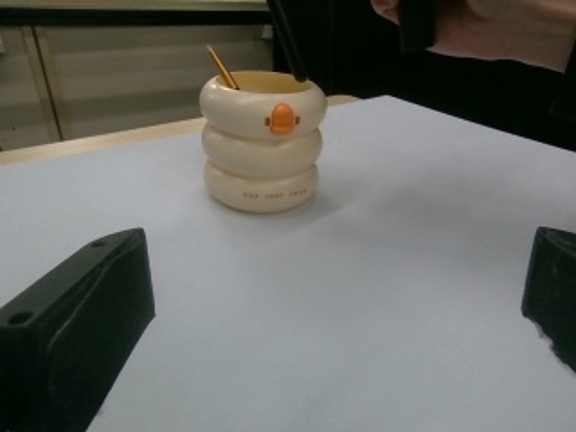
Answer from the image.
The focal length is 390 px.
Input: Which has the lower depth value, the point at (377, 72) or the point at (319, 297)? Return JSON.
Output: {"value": "point at (319, 297)"}
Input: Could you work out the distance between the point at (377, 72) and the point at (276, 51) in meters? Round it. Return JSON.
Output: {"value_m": 0.42}
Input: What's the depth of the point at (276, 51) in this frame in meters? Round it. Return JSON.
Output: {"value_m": 1.50}
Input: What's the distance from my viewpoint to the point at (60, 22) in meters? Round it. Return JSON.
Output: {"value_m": 0.96}
